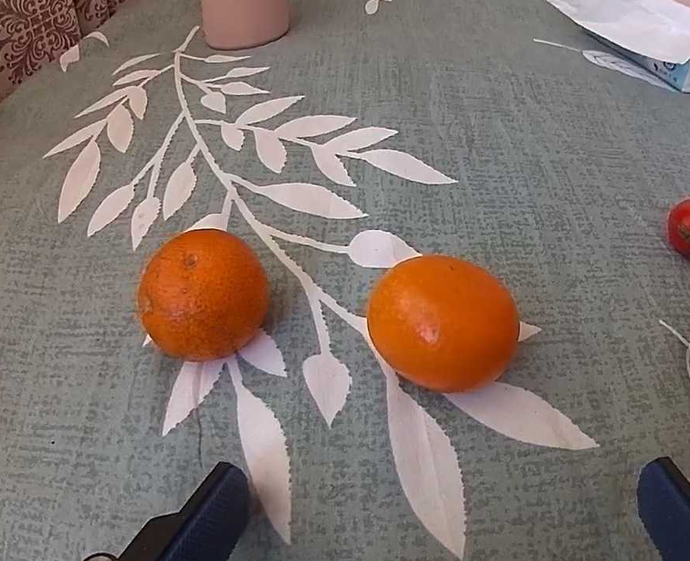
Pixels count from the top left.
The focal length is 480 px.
> Pixel (115,88) — depth, in mm?
approx. 268 millimeters
> Depth order question: does pixel (320,58) come after pixel (366,391) going away from the camera? (yes/no)
yes
> Next, the distance between pixel (115,88) and pixel (182,348). [mm]
approx. 223 millimeters
> From where this photo was taken, how far away is pixel (182,348), in mm?
approx. 131 millimeters
> How far into the scene is pixel (462,326), counting from the camera, in mm?
approx. 117 millimeters
> Along the viewing direction, how far away is pixel (616,187), in mm?
approx. 197 millimeters
> Please report the distance between the lens and pixel (51,410). [mm]
approx. 134 millimeters
